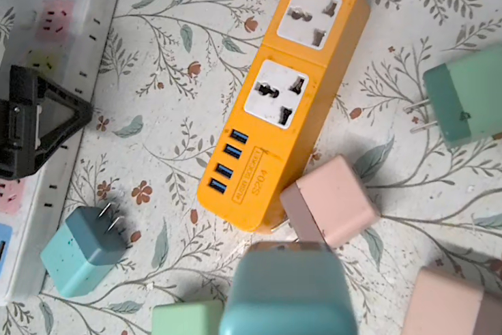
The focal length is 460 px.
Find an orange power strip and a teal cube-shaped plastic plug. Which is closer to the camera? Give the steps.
Orange power strip: at (316, 27), depth: about 28.5 cm
Teal cube-shaped plastic plug: at (475, 87), depth: about 24.8 cm
Depths: 24.8 < 28.5
Closer to the camera: teal cube-shaped plastic plug
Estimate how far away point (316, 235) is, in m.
0.259
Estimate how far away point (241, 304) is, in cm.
8.5
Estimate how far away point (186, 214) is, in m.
0.322
